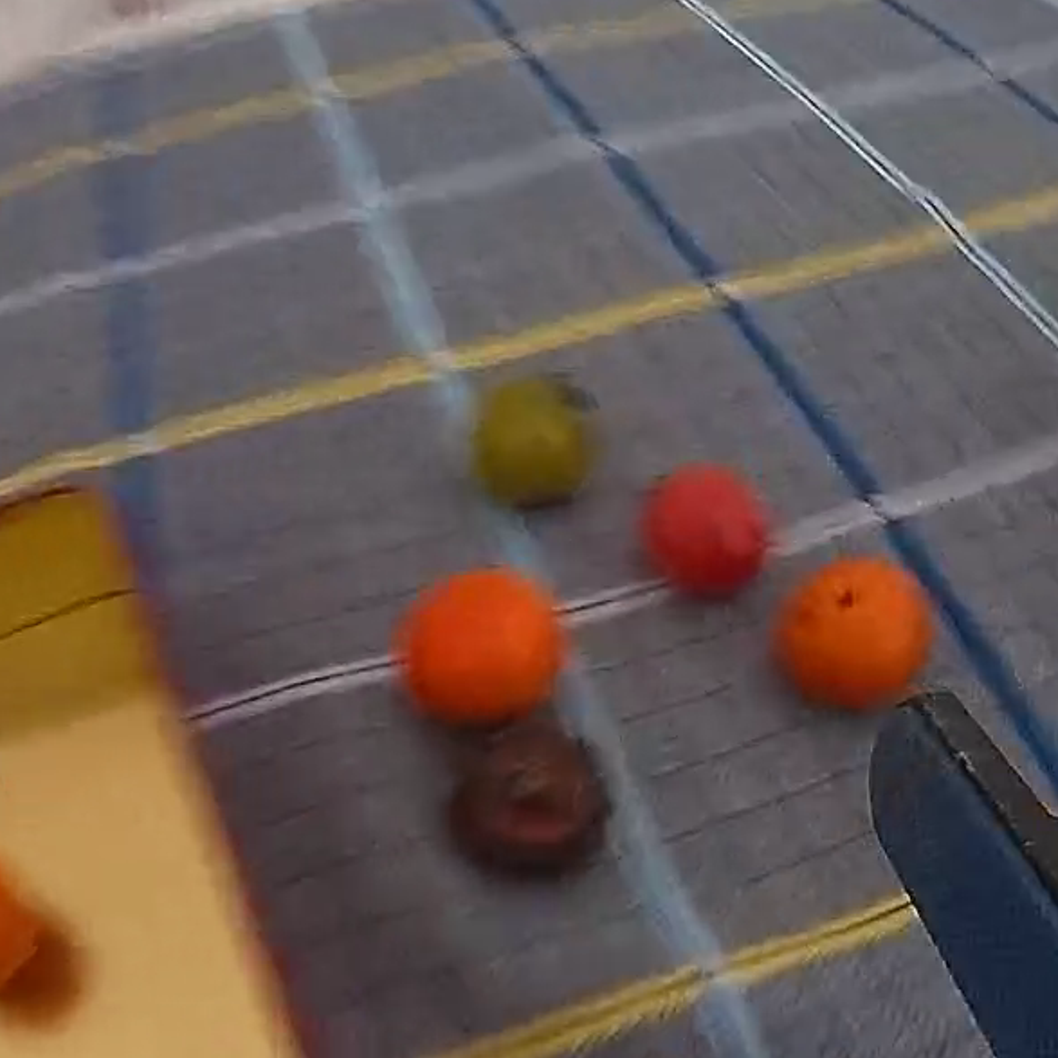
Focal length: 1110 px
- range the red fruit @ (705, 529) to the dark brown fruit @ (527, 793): 8.5 cm
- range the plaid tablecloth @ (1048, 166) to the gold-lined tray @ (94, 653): 41.6 cm
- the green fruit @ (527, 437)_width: 3.6 cm
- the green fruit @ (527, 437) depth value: 30.5 cm
